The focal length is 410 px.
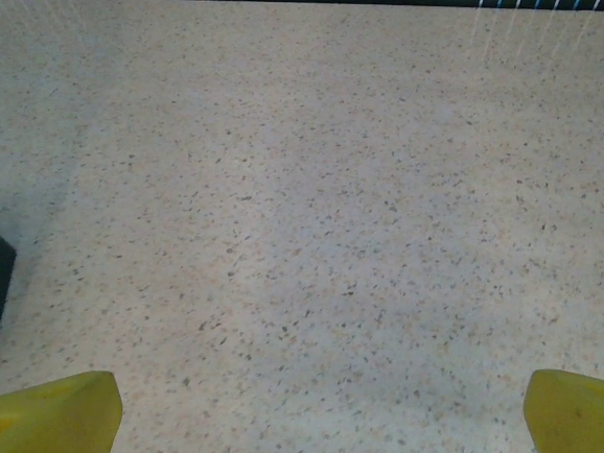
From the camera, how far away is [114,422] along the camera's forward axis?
9.3 centimetres

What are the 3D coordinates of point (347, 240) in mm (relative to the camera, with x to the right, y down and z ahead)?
(29, 9, 262)

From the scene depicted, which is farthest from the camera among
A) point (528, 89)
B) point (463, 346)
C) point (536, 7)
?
point (536, 7)

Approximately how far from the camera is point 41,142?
350mm

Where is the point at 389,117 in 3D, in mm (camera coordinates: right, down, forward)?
(71, -88, 330)

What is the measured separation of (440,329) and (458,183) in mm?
112

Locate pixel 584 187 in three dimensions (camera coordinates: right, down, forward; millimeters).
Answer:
(192, -27, 271)

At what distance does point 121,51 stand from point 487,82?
0.358m

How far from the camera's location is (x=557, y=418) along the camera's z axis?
80 mm

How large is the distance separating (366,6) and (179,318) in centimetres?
38.1

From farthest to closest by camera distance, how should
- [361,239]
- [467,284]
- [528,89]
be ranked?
[528,89] → [361,239] → [467,284]

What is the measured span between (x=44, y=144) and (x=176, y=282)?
19.5 centimetres

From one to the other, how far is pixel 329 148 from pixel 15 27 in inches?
16.51

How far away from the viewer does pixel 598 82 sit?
33.5 centimetres

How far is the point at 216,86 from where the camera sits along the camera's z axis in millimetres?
376

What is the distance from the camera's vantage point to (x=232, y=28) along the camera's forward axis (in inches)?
17.18

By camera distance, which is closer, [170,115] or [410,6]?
[170,115]

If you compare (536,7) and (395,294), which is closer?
(395,294)

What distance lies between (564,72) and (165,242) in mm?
356

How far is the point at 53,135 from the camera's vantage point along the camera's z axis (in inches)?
13.95

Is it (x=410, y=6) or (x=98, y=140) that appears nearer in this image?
(x=98, y=140)

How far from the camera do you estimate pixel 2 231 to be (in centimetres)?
29.3

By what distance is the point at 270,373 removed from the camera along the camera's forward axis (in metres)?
0.215
